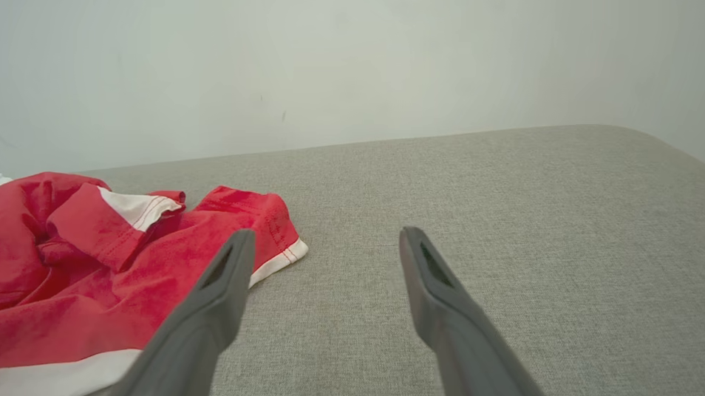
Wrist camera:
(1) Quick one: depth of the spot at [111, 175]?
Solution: About 18.4 inches.
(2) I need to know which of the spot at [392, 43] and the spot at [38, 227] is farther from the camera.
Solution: The spot at [392, 43].
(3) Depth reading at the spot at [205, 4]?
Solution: About 23.2 inches.
